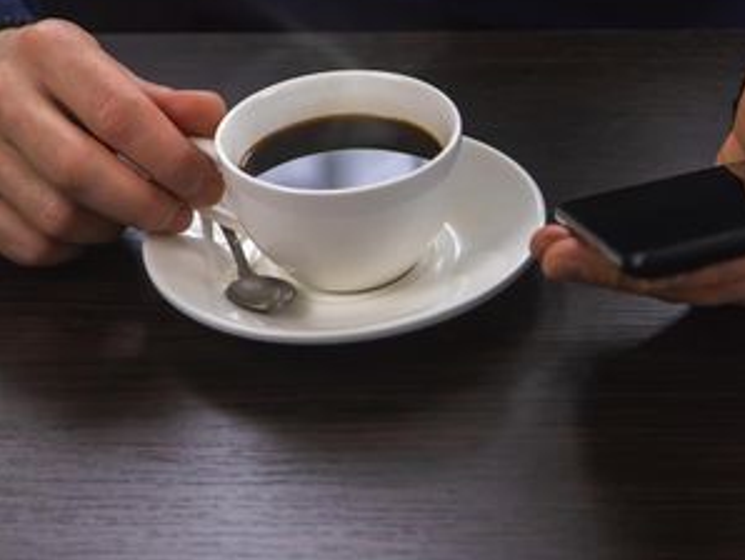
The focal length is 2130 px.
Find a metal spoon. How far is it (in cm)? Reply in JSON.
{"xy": [253, 281], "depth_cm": 86.5}
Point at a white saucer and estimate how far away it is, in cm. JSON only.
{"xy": [383, 308], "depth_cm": 85.1}
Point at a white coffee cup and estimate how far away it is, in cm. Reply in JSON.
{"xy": [341, 213], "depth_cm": 82.4}
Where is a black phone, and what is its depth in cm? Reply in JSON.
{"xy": [701, 218], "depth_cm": 80.4}
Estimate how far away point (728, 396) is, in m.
0.81
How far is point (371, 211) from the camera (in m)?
0.82
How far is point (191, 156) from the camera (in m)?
0.87
